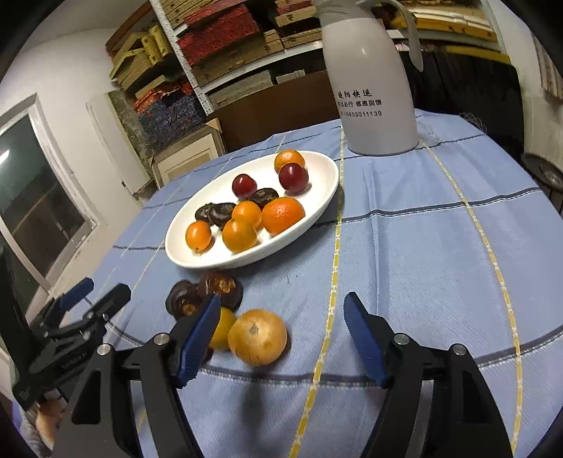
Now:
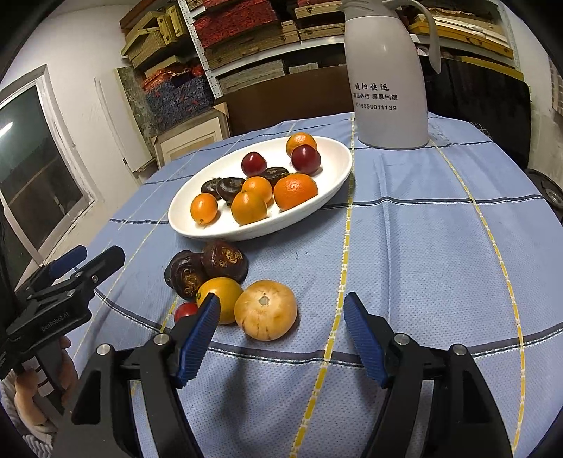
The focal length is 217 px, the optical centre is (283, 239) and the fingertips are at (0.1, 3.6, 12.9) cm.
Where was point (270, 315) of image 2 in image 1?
[260, 343]
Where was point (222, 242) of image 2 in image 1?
[215, 273]
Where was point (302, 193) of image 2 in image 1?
[288, 217]
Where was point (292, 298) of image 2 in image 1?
[281, 325]
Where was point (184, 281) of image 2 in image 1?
[183, 311]
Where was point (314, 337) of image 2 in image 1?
[305, 359]
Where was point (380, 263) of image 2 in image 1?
[369, 282]
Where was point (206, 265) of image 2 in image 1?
[202, 296]
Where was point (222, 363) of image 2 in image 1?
[223, 385]
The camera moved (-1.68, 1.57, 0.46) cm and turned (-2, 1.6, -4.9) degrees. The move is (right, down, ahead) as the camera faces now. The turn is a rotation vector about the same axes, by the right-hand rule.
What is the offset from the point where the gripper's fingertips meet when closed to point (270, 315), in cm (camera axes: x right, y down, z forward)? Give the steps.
Match in image 1: (260, 343)
Lens distortion: too large to triangulate
Depth ≈ 12.8 cm
Right of the camera = (x - centre x) × depth / focal length = (270 - 283) × 12.8 / 217 = -0.8 cm
Down from the camera = (y - centre y) × depth / focal length = (315 - 239) × 12.8 / 217 = 4.5 cm
From the fingertips = (right, down, depth) - fingertips = (-0.8, 4.5, 12.8) - (0.1, 3.6, 12.9) = (-0.9, 0.9, -0.1) cm
Between the fingers? yes
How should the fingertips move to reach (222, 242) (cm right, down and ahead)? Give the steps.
Match in image 1: (215, 273)
Lens distortion: too large to triangulate
Depth ≈ 18.8 cm
Right of the camera = (x - centre x) × depth / focal length = (222 - 283) × 18.8 / 217 = -5.3 cm
Down from the camera = (y - centre y) × depth / focal length = (242 - 239) × 18.8 / 217 = 0.3 cm
From the fingertips = (right, down, depth) - fingertips = (-5.3, 0.3, 18.8) - (0.1, 3.6, 12.9) = (-5.4, -3.3, 5.9) cm
Between the fingers? no
